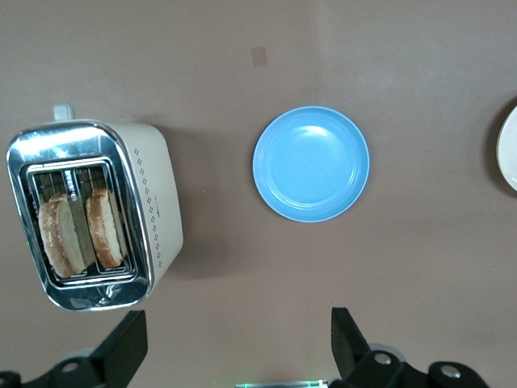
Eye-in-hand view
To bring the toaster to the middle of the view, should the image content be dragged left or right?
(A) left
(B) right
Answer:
(B) right
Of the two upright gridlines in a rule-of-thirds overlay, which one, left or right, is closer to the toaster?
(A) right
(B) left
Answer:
(B) left
